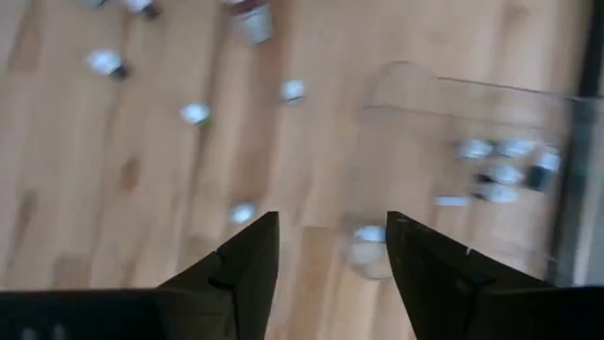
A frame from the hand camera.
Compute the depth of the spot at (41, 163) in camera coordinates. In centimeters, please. About 33.0 cm.
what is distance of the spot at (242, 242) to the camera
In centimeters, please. About 8.0 cm.
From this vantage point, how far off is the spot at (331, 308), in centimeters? About 33.5 cm.
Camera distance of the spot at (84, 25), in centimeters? About 33.1 cm.
